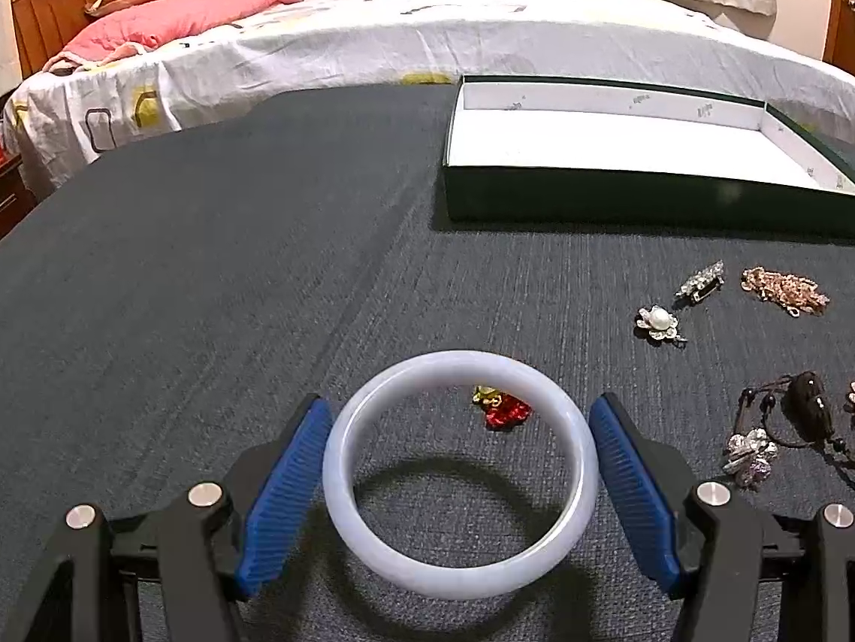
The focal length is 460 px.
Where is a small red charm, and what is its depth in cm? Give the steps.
Pixel: (502, 409)
Edges: (472, 401), (525, 420)
Span in pixels = sqrt((525 - 472)^2 + (420 - 401)^2) = 56 px
Real span ≈ 2.1 cm
Depth = focal length * real span / span in pixels = 460 * 2.1 / 56 = 17.2 cm
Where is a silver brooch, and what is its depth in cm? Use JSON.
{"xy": [698, 286], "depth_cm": 20.4}
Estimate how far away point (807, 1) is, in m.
1.379
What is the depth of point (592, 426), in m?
0.111
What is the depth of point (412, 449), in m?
0.154
